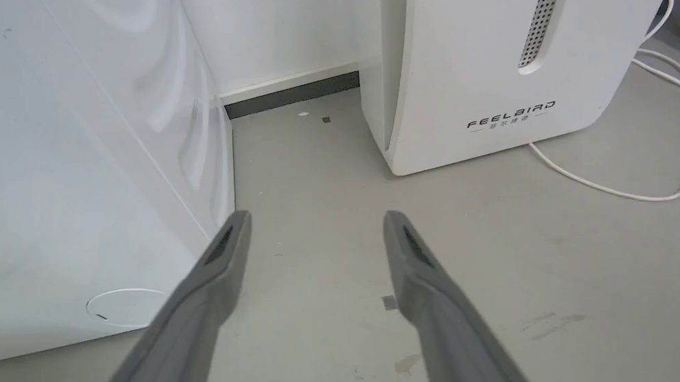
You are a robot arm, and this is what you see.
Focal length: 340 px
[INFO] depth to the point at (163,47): 17.3 inches
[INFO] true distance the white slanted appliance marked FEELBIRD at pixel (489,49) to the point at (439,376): 18.3 inches
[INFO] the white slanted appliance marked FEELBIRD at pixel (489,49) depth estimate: 17.5 inches
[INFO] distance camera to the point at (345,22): 28.6 inches
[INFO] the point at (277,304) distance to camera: 19.2 inches
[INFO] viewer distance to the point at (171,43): 19.1 inches
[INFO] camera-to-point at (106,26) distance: 11.3 inches
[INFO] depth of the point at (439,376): 2.8 inches
